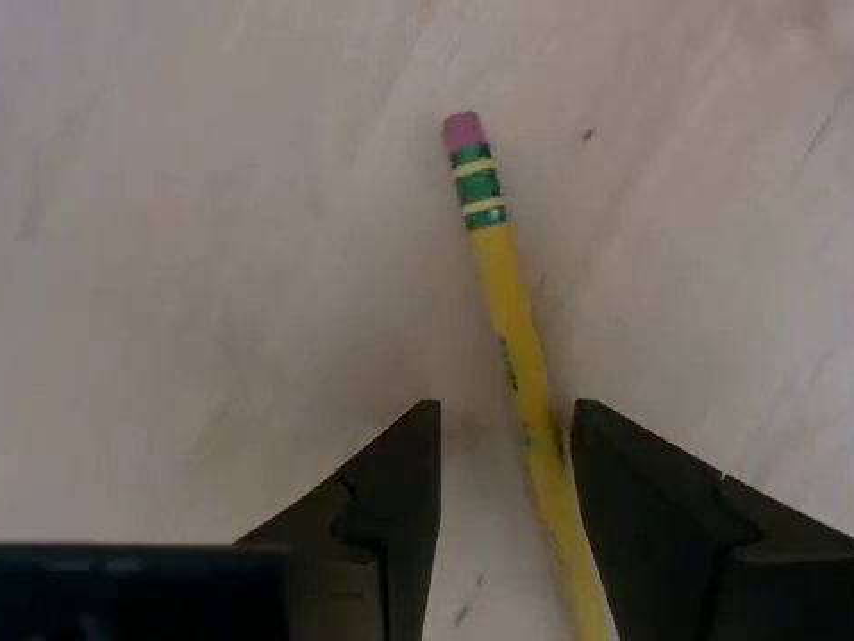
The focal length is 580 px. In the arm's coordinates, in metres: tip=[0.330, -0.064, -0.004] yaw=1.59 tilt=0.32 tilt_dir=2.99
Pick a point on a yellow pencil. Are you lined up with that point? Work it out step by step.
Yellow pencil: pixel (474, 165)
Spot straight below the gripper: (490, 426)
Offset right in the image ≈ -0.004 m
Offset up in the image ≈ 0.047 m
Image right, in the arm's axes = (cos(yaw), sin(yaw)) = (cos(1.59), sin(1.59)) = (-0.019, 1.000)
Image up, in the arm's axes = (-sin(yaw), cos(yaw)) = (-1.000, -0.019)
Move = offset right * image right + offset up * image up = -0.004 * (-0.019, 1.000) + 0.047 * (-1.000, -0.019) = (-0.047, -0.005) m
New position = tip + move = (0.330, -0.064) + (-0.047, -0.005) = (0.283, -0.069) m
Length of the move = sqrt((-0.047)^2 + (-0.005)^2) = 0.047 m
Lined up (within 0.02 m)? 0.047 >= 0.02, so no
